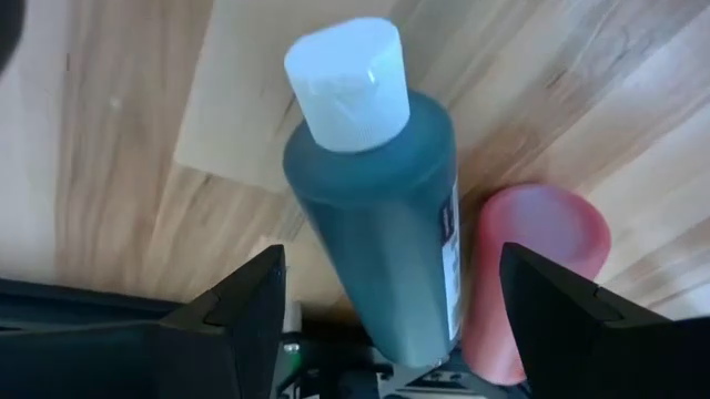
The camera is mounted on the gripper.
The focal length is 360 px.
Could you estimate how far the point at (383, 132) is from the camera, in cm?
9.1 centimeters.
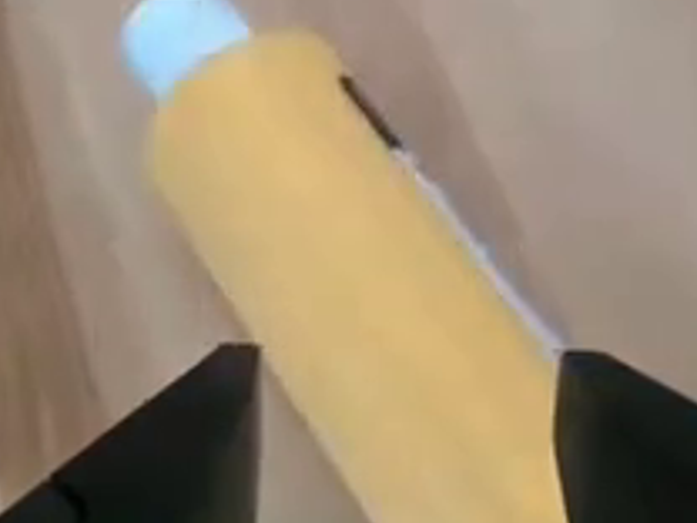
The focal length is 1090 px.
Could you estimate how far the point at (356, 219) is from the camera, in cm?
20.7 centimeters.
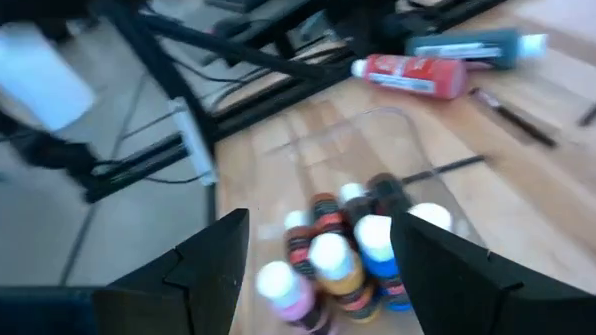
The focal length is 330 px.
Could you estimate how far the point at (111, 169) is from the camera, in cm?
62.7 centimeters.
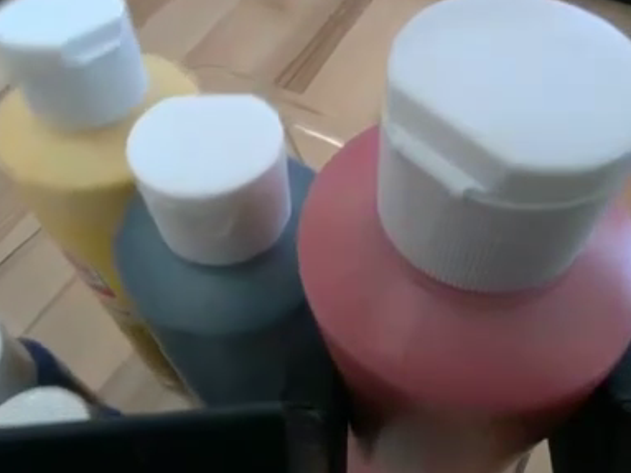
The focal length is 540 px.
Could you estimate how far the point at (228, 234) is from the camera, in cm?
10.2 centimeters.
